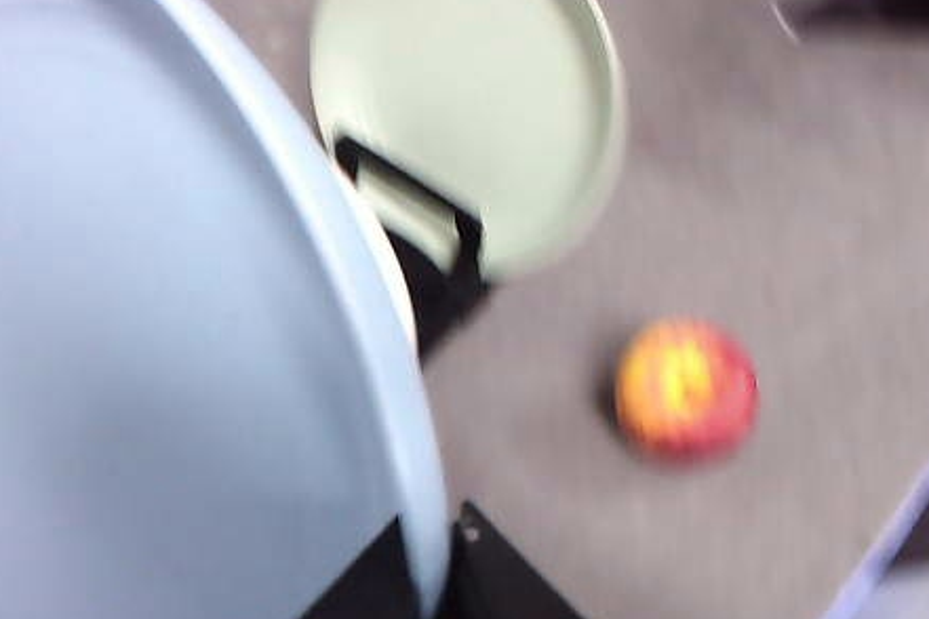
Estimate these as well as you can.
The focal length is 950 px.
The Euclidean distance from the apple seen at (687, 388) to the blue plate seen at (47, 321) measures 36.6 cm.
The apple is approximately 7.1 cm in width.
